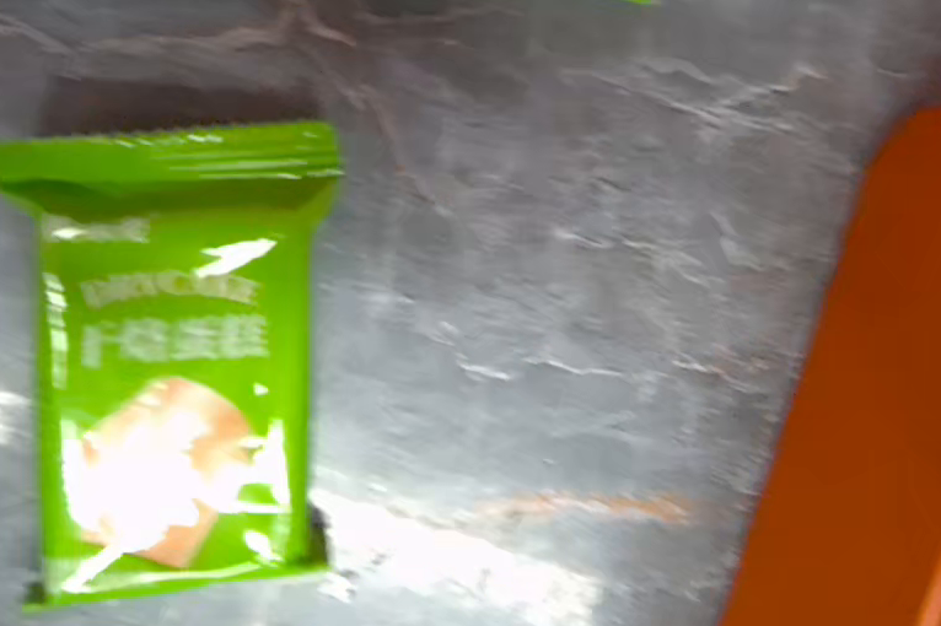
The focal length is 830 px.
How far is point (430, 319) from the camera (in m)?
0.169
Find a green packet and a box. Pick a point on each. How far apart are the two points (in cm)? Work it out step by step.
Green packet: pixel (171, 373), depth ≈ 14.4 cm
Box: pixel (929, 336), depth ≈ 16.3 cm
Gap in the image plane ≈ 14.1 cm
Depth gap = 16.3 − 14.4 = 1.9 cm
Total distance = √(gap in the image plane² + depth gap²) = √(14.1² + 1.9²) = 14.2 cm
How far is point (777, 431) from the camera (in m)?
0.197
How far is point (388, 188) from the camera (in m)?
0.162
